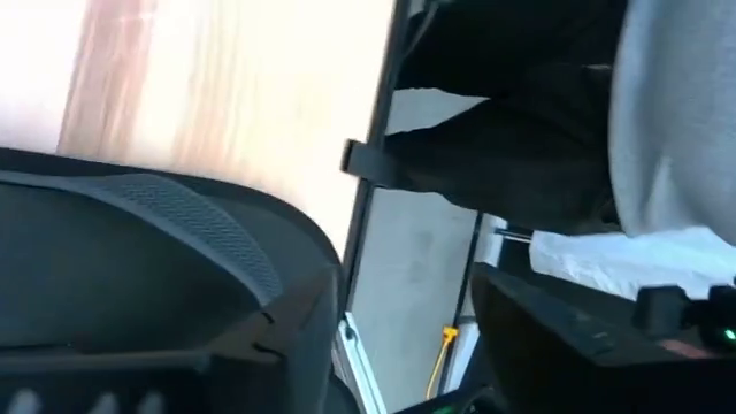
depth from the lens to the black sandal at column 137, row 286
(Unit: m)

0.178m

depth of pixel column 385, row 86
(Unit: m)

0.294m

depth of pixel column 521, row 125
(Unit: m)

0.635m

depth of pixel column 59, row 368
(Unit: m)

0.035m

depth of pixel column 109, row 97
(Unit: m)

0.170m

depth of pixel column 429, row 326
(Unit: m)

1.667m

